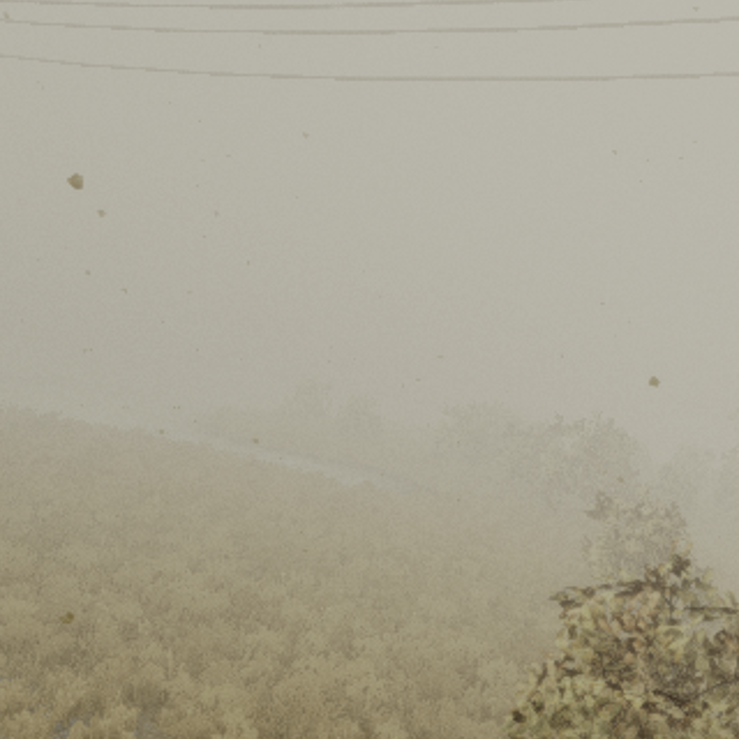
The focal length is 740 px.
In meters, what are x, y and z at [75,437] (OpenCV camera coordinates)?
(-10.11, 2.37, 27.36)

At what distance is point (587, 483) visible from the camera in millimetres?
23239

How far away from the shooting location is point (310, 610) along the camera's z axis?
12470mm

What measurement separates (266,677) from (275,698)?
0.92 metres

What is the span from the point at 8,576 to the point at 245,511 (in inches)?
290

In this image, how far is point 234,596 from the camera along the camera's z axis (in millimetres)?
12701

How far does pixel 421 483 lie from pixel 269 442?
8845 millimetres

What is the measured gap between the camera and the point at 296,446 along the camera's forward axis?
34059 millimetres

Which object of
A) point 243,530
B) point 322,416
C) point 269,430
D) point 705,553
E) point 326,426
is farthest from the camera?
point 322,416

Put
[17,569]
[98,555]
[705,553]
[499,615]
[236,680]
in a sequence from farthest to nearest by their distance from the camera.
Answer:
[705,553] > [98,555] > [499,615] > [17,569] > [236,680]

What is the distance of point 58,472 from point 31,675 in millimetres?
11411

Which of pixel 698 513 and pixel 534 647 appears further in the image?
pixel 698 513

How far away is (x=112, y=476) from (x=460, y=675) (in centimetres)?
1302

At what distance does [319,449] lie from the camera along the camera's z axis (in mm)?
33536

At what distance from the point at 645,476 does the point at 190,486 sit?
24389mm

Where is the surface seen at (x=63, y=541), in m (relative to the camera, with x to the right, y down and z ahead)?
(-5.87, 3.36, 15.45)

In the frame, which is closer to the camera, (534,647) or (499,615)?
(534,647)

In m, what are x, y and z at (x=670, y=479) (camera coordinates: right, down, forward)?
(11.39, 4.17, 26.91)

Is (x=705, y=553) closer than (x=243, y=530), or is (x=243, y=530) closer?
(x=243, y=530)

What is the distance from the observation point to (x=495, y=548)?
731 inches
